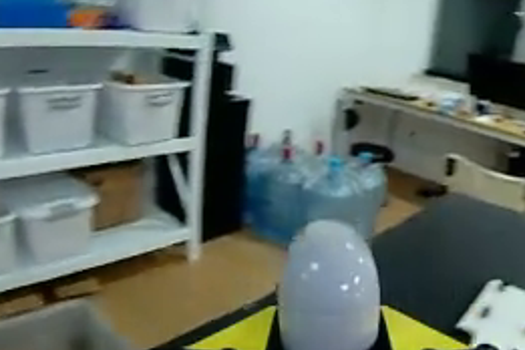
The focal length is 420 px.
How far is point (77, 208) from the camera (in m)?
1.328
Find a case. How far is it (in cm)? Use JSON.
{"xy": [328, 300], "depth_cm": 9.3}
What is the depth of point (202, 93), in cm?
161.3
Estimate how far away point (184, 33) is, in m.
1.504
